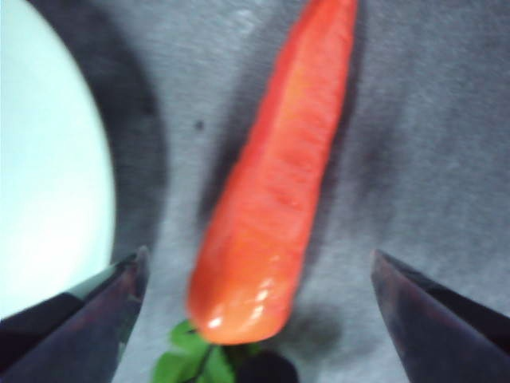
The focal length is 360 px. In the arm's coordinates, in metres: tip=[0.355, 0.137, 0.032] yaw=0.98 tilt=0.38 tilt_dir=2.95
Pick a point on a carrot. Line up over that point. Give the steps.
Carrot: pixel (275, 192)
Spot straight below the gripper: (261, 259)
Gap right in the picture ≈ 0.006 m
Gap up in the picture ≈ 0.026 m
Picture right, in the arm's axes = (cos(yaw), sin(yaw)) = (cos(0.98), sin(0.98)) = (0.557, 0.830)
Picture up, in the arm's axes = (-sin(yaw), cos(yaw)) = (-0.830, 0.557)
Move = gap right × picture right + gap up × picture up = 0.006 × (0.557, 0.830) + 0.026 × (-0.830, 0.557) = (-0.018, 0.019) m
Target = tip + move = (0.355, 0.137) + (-0.018, 0.019) = (0.337, 0.156) m
Distance to move = √((-0.018)² + 0.019²) = 0.026 m
Lined up before moving (within 0.02 m)? 0.026 ≥ 0.02, so no
